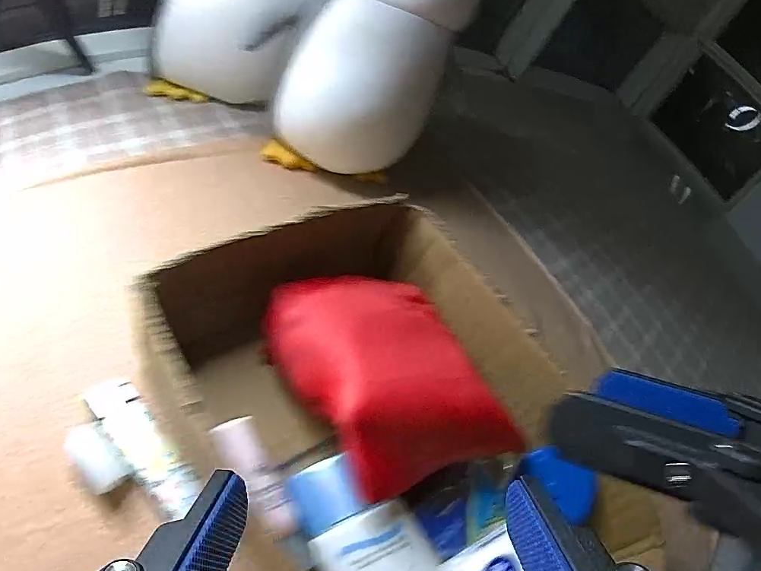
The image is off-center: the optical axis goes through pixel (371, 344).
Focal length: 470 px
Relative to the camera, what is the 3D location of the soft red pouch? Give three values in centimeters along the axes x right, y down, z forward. (-0.4, -0.1, 21.1)
